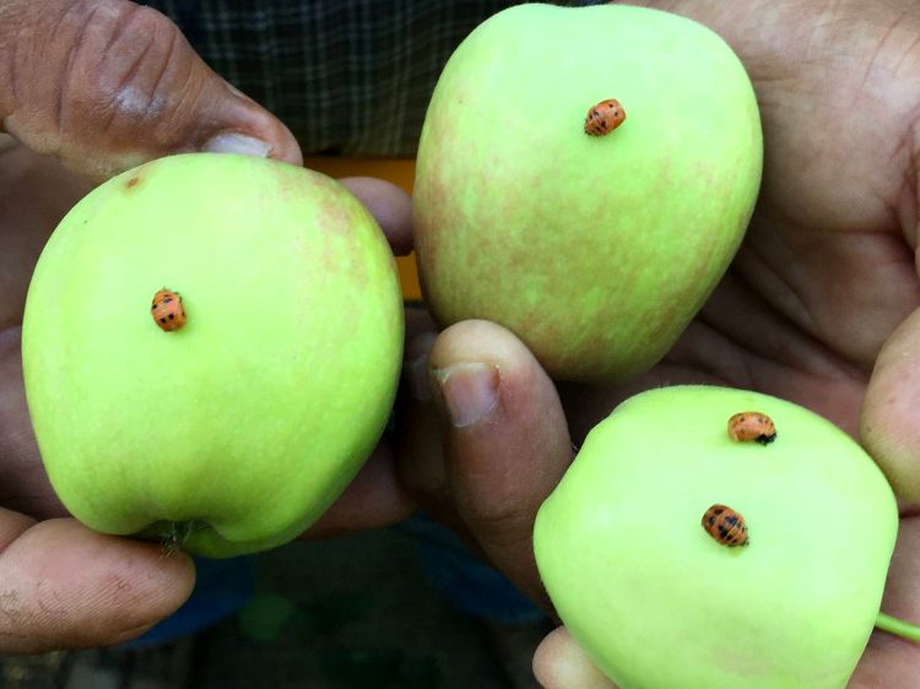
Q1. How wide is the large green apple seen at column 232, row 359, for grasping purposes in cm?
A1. 6.5

